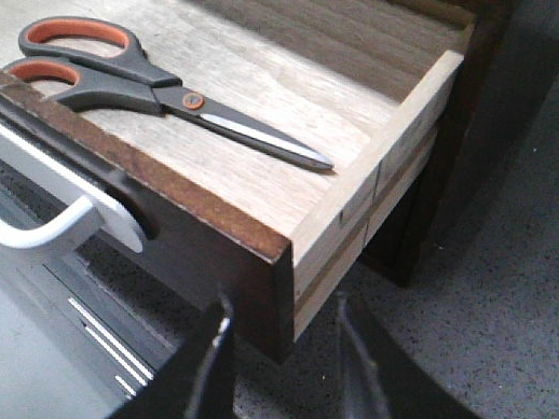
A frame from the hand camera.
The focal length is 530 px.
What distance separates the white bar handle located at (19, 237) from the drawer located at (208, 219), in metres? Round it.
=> About 0.07 metres
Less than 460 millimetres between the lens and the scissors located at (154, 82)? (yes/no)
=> Yes
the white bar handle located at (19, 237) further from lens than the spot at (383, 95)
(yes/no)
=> No
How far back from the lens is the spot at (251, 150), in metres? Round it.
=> About 0.26 metres
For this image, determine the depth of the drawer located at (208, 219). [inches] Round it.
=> About 6 inches
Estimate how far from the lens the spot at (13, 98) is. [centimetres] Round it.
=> About 19 centimetres
